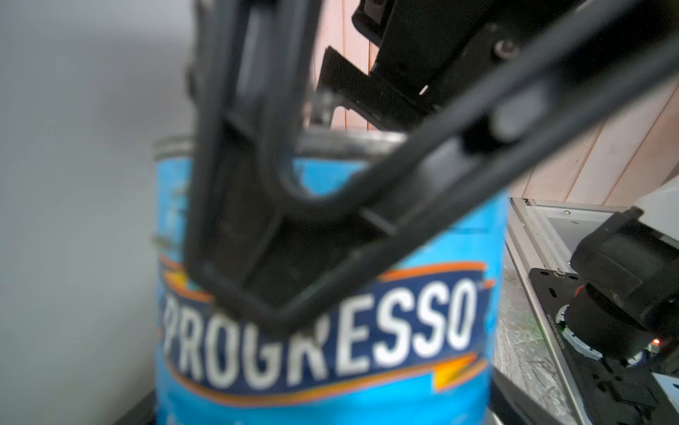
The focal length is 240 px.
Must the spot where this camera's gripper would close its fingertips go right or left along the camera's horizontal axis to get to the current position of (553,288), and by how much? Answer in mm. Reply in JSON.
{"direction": "right", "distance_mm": 313}

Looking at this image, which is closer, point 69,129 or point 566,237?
point 69,129

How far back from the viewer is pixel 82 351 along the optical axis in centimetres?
13.5

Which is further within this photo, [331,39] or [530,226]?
[331,39]

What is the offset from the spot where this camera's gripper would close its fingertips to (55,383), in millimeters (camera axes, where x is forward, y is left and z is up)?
(31, 146, -30)

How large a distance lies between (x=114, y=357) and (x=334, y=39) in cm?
55.2

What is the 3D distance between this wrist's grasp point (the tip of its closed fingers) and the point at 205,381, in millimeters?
69

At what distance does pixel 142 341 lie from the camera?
0.550 feet

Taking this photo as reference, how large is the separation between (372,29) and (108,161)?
0.515ft

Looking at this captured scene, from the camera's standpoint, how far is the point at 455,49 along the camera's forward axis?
0.277 feet

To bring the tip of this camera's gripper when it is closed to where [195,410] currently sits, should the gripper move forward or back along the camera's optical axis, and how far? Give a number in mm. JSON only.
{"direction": "back", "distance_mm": 57}

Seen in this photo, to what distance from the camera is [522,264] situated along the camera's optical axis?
0.383m

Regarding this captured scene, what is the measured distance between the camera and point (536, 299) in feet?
1.083

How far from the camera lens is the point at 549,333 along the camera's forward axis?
0.293m

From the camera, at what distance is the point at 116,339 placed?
0.151 meters

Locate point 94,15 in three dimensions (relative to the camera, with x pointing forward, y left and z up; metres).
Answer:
(0.123, 0.123, 0.099)

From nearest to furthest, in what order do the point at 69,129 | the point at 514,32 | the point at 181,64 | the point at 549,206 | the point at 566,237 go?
1. the point at 514,32
2. the point at 69,129
3. the point at 181,64
4. the point at 566,237
5. the point at 549,206

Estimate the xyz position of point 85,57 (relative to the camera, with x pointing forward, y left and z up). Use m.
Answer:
(0.122, 0.127, 0.077)

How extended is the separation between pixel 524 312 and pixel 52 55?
48.0 cm

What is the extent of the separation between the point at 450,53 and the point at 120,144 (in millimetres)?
178

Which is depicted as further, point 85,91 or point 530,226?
point 530,226

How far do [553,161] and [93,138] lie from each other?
0.677 meters

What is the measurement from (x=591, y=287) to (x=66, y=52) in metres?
0.456

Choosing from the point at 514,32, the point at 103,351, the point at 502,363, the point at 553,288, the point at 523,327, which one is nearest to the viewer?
the point at 514,32

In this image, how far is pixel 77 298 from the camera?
131 mm

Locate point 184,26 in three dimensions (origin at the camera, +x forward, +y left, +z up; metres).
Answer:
(0.169, 0.106, 0.128)

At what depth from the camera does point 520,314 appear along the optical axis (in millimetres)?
319
